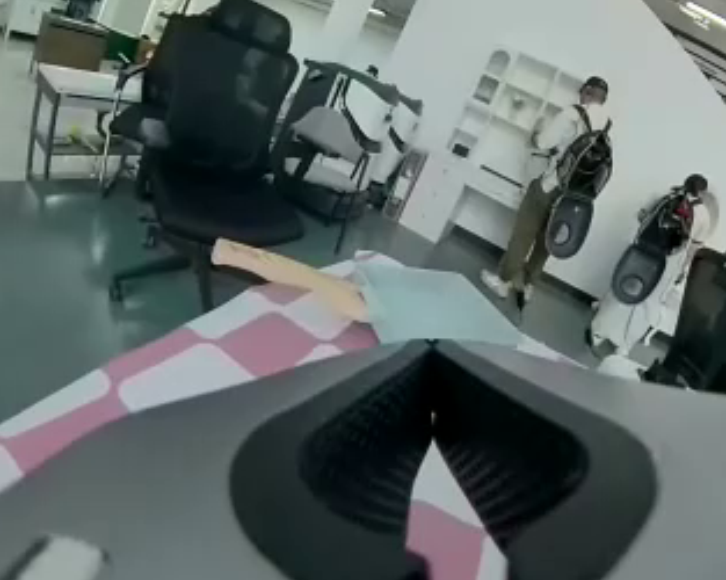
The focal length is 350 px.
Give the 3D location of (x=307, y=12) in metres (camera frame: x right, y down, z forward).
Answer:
(-1.003, -3.919, 4.066)

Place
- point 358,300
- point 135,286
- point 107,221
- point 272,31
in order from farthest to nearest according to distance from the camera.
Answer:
1. point 107,221
2. point 135,286
3. point 272,31
4. point 358,300

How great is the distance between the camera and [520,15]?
89.94 inches

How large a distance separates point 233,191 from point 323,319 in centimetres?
104.6

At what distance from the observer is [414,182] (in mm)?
2829

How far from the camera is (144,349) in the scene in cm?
27.8

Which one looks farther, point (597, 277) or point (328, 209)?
point (597, 277)

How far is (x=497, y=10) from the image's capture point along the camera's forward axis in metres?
2.36

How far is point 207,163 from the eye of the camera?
1.28m

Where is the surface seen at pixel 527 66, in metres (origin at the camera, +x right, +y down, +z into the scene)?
(1.440, -1.932, 2.407)

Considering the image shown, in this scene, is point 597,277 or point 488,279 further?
point 597,277

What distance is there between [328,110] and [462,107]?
1511 millimetres

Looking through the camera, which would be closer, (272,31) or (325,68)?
(272,31)

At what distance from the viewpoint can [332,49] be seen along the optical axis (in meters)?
2.40

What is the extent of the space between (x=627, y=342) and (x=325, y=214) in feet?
8.03

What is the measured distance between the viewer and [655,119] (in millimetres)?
2134

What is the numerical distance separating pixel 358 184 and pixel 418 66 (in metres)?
1.84

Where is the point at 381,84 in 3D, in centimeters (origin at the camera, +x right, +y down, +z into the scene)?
(8.8, -138.9, 211.1)

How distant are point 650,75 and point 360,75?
2.60m

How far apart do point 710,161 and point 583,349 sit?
85.02 inches

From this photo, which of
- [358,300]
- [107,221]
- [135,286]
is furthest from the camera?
[107,221]

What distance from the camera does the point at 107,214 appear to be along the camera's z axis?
153.3cm

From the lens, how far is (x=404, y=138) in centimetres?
287.2
